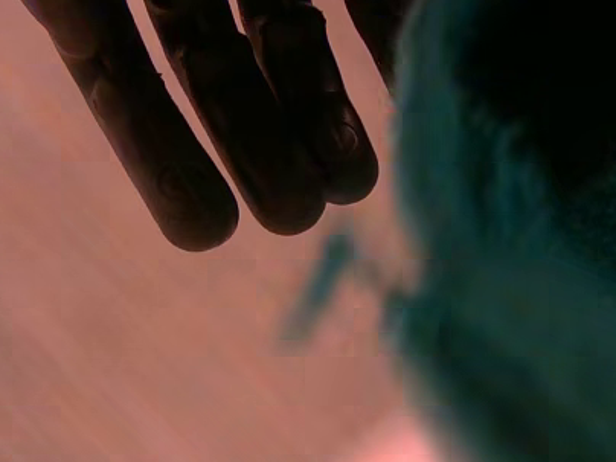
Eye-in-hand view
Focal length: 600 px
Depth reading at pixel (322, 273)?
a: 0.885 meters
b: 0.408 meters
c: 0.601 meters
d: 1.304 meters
c
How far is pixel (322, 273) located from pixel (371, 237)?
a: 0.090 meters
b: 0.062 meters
b
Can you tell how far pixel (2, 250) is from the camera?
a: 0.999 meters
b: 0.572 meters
b
